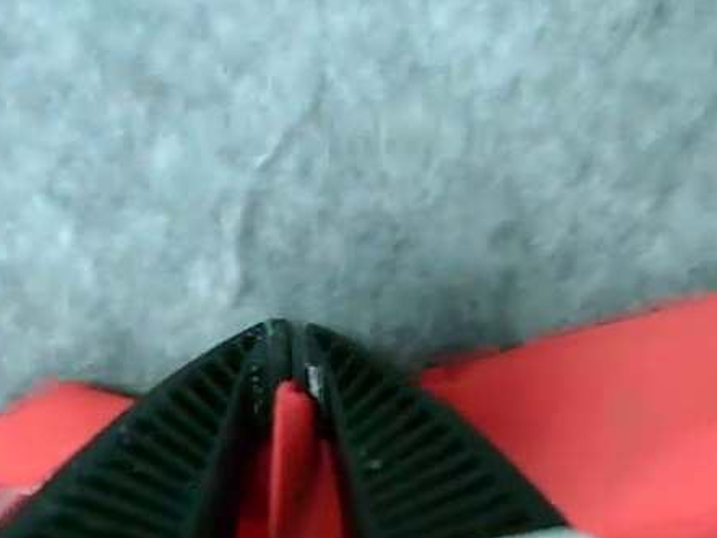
Which object has the greater depth, pixel (195, 456) or pixel (469, 60)?
Pixel (469, 60) is the more distant one.

Between the red shirt near (636, 396) and pixel (68, 462), which is at greater depth?
The red shirt near (636, 396) lies farther out.

Looking at this photo, what's the depth of pixel (208, 533)?
It's roughly 9.3 centimeters from the lens.

Estimate how far from the lens pixel (674, 91) is.
Depth: 14.8 centimeters.

